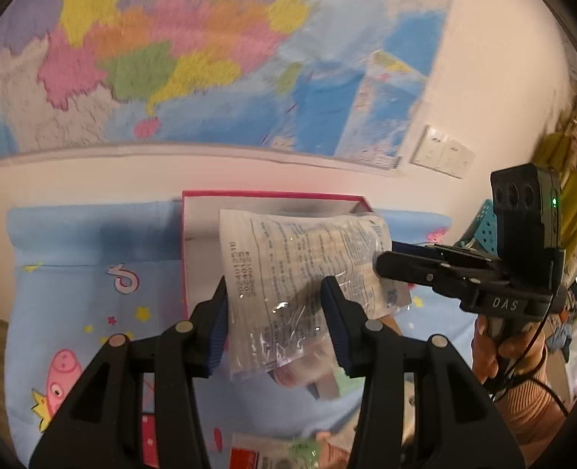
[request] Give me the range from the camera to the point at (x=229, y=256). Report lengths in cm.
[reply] About 11.4cm.
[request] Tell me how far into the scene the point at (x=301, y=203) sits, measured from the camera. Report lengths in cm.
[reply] About 33.7cm.
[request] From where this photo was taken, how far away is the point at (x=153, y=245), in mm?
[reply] About 307mm.
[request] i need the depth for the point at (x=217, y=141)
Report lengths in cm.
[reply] About 27.4cm.
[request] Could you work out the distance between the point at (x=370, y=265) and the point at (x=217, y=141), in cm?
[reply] About 24.0cm.
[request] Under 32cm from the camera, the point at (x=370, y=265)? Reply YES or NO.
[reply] YES.
